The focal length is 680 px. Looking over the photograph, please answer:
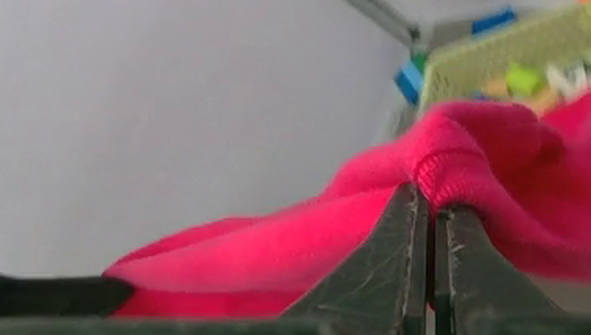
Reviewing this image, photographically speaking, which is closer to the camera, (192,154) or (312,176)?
(192,154)

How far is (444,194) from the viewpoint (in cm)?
13.0

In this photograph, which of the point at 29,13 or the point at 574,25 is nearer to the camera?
the point at 574,25

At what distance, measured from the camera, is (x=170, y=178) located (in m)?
0.896

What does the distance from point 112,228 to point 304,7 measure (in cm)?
39.0

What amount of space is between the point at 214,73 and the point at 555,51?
0.438m

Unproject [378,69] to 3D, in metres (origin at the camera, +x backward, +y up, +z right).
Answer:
(-1.058, 0.153, 0.130)

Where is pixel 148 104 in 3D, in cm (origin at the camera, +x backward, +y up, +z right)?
(-87.7, 7.8, -17.1)

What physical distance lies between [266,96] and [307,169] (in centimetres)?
12.1

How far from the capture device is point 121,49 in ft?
2.814

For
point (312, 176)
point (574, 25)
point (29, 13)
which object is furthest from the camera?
point (312, 176)

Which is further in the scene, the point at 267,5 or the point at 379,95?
the point at 379,95

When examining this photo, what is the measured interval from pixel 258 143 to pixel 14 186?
0.291 m

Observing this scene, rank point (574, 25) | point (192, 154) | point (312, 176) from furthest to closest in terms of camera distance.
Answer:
point (312, 176) → point (192, 154) → point (574, 25)

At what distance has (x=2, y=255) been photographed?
80.7 cm

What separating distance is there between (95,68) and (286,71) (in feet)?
0.827

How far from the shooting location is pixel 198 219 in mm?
919

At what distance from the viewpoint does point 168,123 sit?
893 millimetres

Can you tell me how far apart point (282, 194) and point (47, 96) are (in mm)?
319

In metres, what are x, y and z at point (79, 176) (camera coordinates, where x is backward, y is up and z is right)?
(-0.842, -0.009, -0.237)

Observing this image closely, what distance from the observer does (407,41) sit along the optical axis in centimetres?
106.6

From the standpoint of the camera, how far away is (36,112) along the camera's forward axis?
816 millimetres

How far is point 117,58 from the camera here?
2.808 feet
